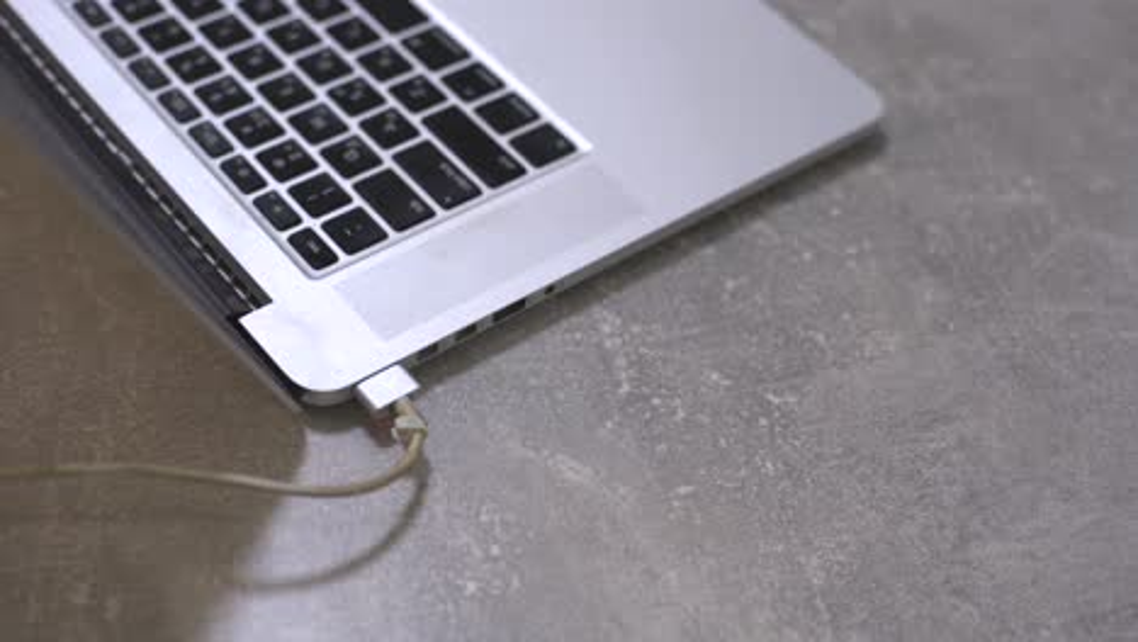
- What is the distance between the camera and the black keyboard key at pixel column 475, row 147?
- 27.4in
